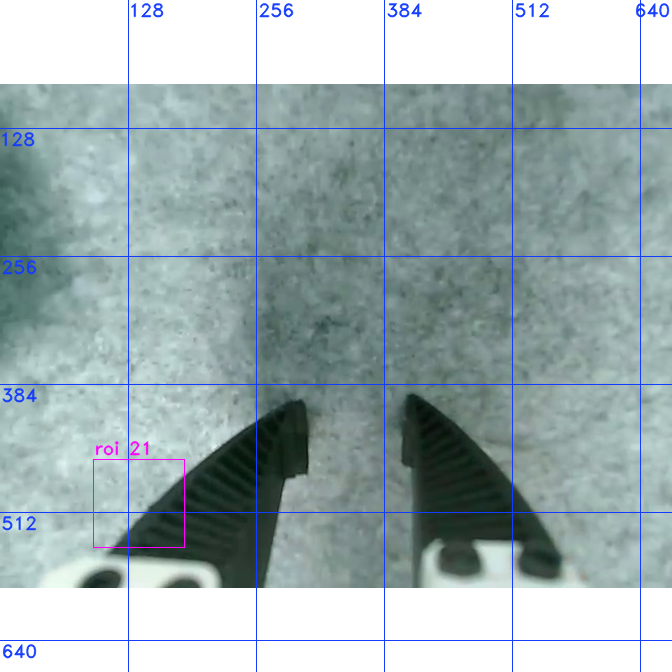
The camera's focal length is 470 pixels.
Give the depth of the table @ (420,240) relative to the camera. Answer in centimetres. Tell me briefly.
Its depth is about 10.8 cm.
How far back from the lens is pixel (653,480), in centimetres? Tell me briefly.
13.3 cm, roughly.
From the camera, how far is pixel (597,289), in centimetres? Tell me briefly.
It's about 11.4 cm away.
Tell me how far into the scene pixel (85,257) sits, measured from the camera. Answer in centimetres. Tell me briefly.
Approximately 10.5 cm.
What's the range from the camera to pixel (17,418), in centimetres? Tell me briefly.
11.7 cm, roughly.
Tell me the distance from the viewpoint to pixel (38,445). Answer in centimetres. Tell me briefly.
It's roughly 12.0 cm from the lens.
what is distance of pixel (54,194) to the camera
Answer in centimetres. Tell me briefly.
10.0 cm.
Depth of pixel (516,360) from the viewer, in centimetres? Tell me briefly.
11.9 cm from the camera.
